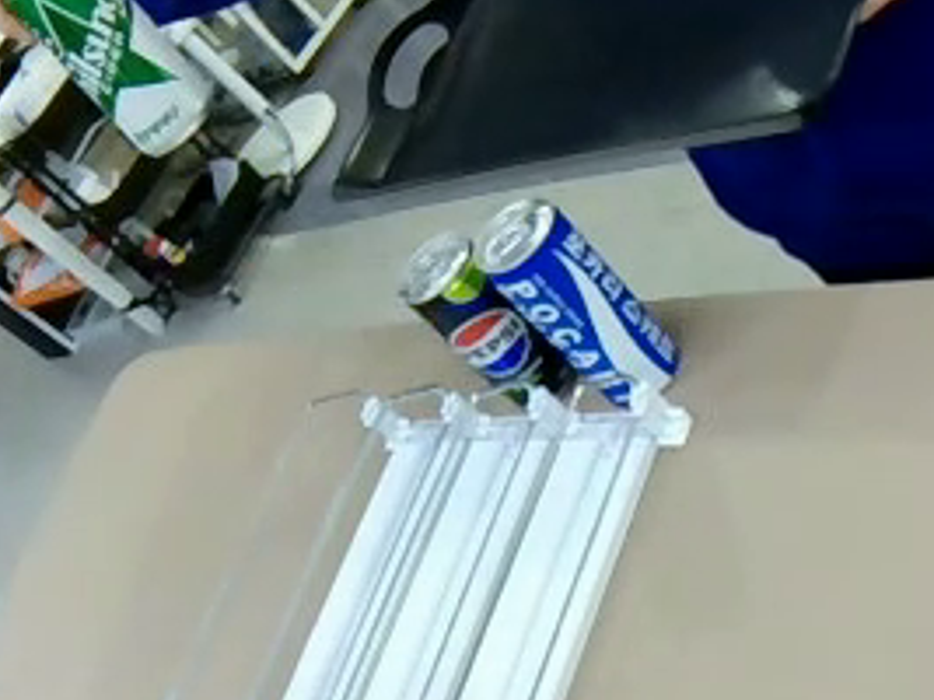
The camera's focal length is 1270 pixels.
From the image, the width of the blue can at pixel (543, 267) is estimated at 2.0 inches.
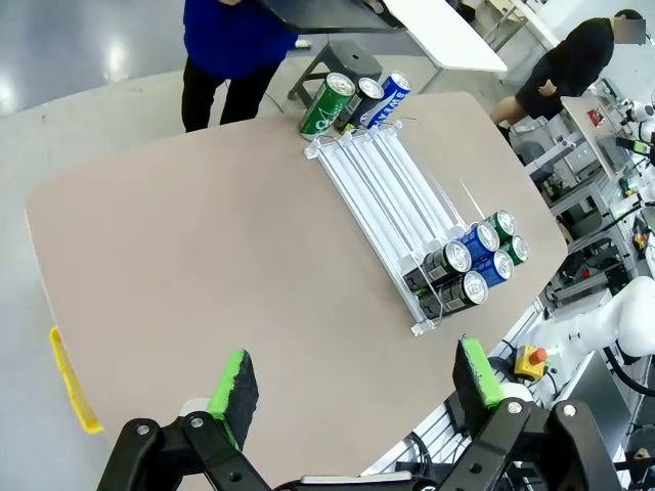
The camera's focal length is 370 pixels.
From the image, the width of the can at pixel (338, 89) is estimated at 2.0 inches.
